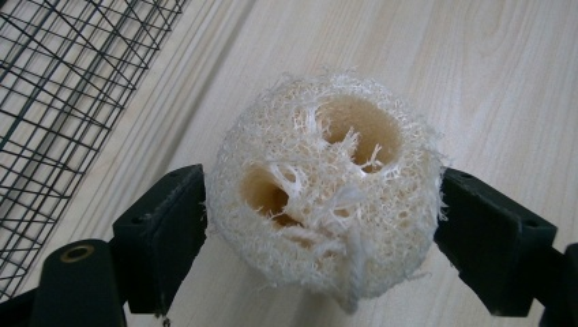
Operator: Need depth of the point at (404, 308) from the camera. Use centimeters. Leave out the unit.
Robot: 14.1
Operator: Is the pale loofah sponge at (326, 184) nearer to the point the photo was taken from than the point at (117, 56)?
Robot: Yes.
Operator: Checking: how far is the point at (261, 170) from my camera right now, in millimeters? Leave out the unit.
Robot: 79
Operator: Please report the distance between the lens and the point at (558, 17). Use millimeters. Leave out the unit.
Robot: 175
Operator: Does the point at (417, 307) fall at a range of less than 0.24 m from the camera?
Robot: Yes.
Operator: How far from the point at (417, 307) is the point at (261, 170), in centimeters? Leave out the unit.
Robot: 11.5
